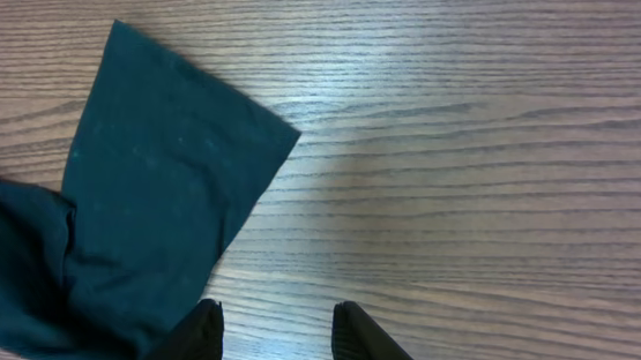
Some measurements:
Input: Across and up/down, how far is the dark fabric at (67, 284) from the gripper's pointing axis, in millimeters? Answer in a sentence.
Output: To line the gripper up with the dark fabric at (67, 284) in its own frame, it should move 164mm left and 122mm down.
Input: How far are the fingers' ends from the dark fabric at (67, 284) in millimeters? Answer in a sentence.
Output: The fingertips are 260mm from the dark fabric at (67, 284).
